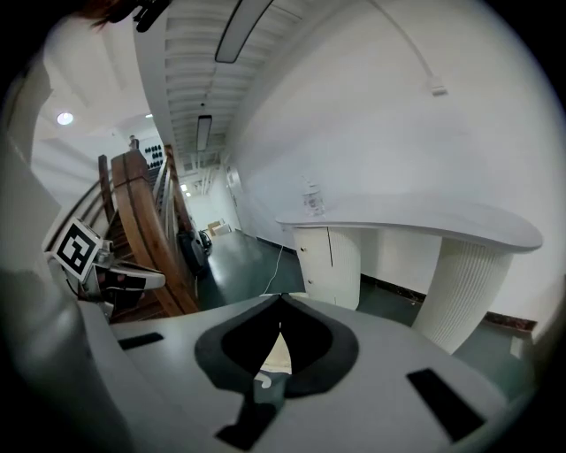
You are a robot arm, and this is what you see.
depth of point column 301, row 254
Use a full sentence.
In this image, the depth of point column 301, row 254 is roughly 72 centimeters.
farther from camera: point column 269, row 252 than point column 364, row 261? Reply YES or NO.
YES
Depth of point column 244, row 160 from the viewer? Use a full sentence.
The distance from the camera to point column 244, row 160 is 221 centimeters.
